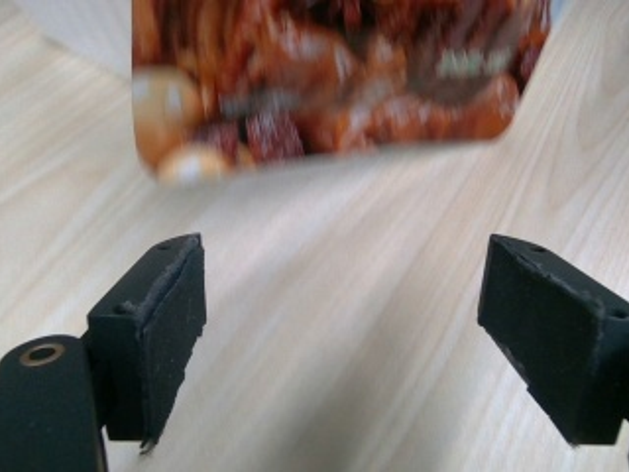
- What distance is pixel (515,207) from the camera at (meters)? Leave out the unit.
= 0.181
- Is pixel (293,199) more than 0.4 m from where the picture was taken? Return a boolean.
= False
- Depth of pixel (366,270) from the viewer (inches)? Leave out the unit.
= 6.6
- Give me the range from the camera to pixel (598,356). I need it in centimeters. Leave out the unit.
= 6.8
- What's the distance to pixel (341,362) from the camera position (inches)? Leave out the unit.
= 5.9
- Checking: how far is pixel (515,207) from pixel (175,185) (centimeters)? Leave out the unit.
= 14.6
